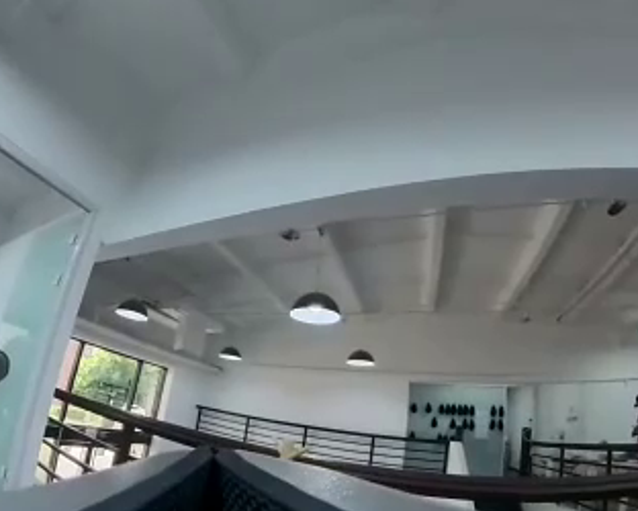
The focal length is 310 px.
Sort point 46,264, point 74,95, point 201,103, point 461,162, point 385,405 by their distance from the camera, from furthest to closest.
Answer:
point 385,405
point 201,103
point 74,95
point 46,264
point 461,162

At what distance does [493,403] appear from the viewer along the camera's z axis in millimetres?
6854

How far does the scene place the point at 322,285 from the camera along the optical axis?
231.92 inches

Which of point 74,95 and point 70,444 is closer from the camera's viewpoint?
point 74,95

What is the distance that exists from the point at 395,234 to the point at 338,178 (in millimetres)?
3160

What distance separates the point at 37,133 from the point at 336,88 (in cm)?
204.7

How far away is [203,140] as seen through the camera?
2.190 meters

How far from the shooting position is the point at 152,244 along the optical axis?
1950mm

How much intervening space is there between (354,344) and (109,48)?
22.201 ft

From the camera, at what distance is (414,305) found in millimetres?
6608

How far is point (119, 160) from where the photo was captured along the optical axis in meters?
2.187

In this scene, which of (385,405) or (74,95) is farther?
(385,405)

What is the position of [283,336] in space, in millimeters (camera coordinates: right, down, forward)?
(-825, 1979, 7456)

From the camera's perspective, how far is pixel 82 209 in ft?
6.059

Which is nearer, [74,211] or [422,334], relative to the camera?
[74,211]

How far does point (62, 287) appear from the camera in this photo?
62.40 inches

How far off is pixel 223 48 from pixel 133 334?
505.2 cm

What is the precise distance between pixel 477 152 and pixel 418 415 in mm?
7241

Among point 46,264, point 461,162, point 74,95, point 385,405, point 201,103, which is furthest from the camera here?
point 385,405

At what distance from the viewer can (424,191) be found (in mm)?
1467

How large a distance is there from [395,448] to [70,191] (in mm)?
7056

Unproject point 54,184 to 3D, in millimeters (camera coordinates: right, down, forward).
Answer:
(-1743, -560, 1592)

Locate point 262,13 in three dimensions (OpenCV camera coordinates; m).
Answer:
(-0.295, -1.829, 2.056)
